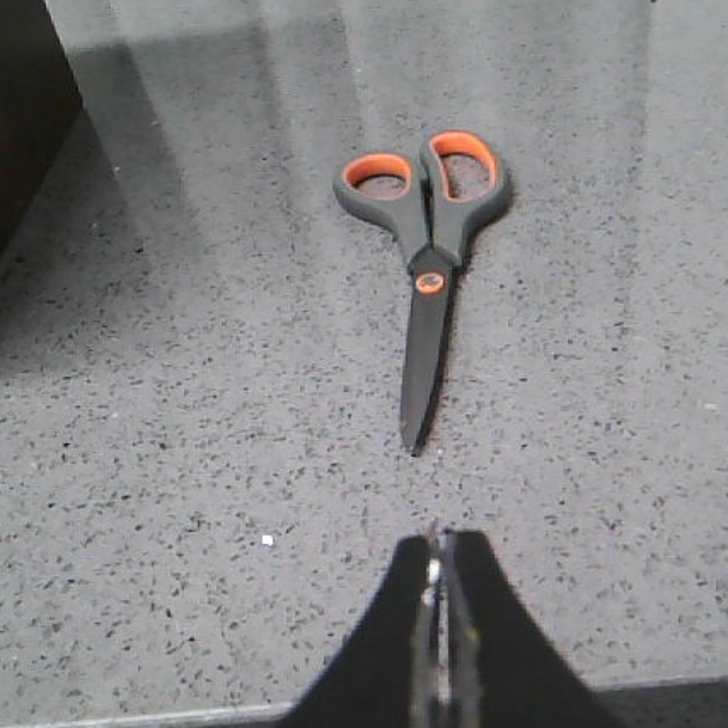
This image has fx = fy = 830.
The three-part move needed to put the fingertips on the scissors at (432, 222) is 0.1 cm to the left, 0.4 cm up and 25.8 cm forward.
